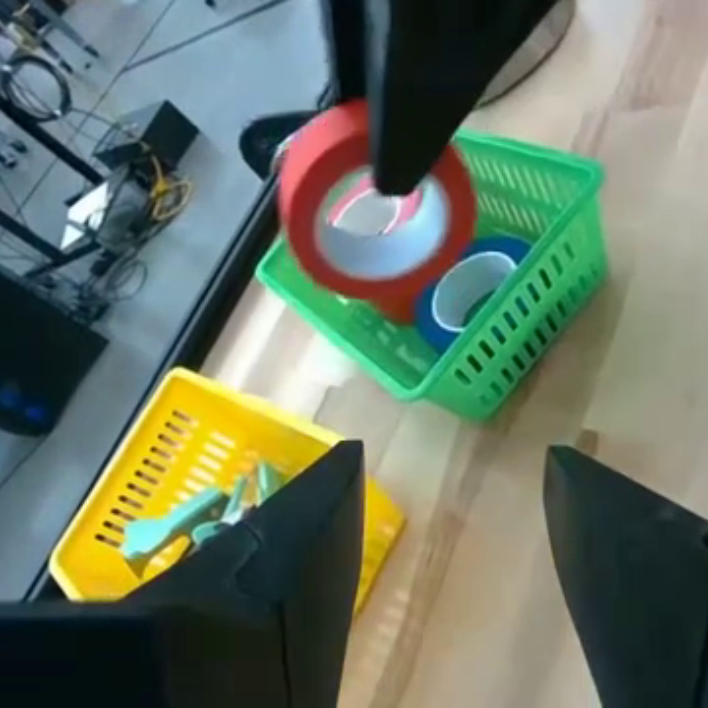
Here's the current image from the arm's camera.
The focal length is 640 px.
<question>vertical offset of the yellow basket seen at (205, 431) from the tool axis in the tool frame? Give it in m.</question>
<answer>down: 0.098 m</answer>
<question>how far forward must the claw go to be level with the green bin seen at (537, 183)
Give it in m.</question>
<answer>0.182 m</answer>
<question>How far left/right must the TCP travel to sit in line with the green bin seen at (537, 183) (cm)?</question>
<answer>right: 4.9 cm</answer>
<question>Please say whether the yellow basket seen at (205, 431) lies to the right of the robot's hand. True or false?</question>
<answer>false</answer>
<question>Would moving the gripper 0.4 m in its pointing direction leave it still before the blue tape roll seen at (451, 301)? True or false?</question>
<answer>false</answer>
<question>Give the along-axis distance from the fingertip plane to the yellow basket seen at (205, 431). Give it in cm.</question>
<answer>21.7 cm</answer>
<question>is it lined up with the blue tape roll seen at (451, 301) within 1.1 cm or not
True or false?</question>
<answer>false</answer>
